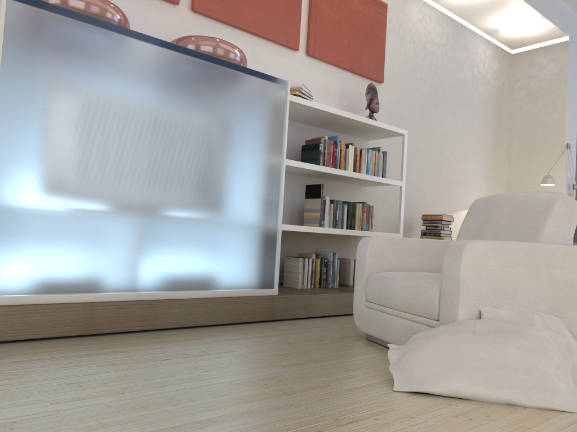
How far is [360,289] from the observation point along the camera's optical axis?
281cm

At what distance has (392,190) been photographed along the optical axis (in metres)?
5.05

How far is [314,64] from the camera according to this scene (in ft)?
14.2

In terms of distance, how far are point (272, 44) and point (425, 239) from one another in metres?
2.10

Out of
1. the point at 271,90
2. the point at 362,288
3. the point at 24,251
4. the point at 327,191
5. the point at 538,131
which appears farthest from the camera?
the point at 538,131

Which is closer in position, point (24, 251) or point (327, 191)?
point (24, 251)

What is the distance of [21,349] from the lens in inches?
82.5

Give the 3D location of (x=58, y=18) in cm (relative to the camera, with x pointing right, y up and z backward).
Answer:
(-108, 93, -234)

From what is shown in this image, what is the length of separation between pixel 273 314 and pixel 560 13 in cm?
537

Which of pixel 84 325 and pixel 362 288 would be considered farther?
pixel 362 288

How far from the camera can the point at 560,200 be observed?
2.44 metres

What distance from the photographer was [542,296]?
2.20m

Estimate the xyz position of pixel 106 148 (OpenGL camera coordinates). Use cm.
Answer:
(-91, 34, -249)

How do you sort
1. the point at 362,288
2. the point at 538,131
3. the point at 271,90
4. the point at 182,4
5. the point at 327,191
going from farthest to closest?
the point at 538,131
the point at 327,191
the point at 182,4
the point at 271,90
the point at 362,288

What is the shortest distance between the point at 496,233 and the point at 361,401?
141 centimetres

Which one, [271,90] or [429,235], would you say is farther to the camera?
[429,235]

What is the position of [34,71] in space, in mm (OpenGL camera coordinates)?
(-1156, 658, -2277)

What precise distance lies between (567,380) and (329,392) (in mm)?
893

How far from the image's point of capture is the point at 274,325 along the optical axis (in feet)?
9.95

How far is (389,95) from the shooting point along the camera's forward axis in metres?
5.01

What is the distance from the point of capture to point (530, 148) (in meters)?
6.42

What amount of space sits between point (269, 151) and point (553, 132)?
4634 millimetres

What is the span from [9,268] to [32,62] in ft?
3.07
